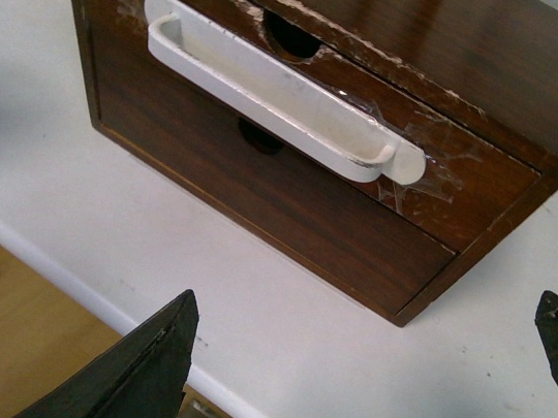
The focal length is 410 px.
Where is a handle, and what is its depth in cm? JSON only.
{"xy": [207, 68], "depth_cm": 23.8}
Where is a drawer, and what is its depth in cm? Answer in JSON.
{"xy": [391, 242], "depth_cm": 30.2}
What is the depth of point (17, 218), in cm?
32.8
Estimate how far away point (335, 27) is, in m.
0.225
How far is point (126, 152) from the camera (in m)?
0.401
